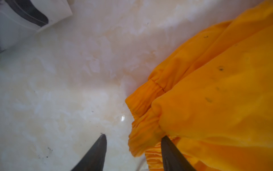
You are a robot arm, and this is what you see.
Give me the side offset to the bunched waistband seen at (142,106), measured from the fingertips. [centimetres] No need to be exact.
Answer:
right 1 cm
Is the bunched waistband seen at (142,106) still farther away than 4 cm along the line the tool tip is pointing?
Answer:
nope
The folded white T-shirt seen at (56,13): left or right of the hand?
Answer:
left
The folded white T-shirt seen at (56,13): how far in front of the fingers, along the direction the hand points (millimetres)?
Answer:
about 67 mm
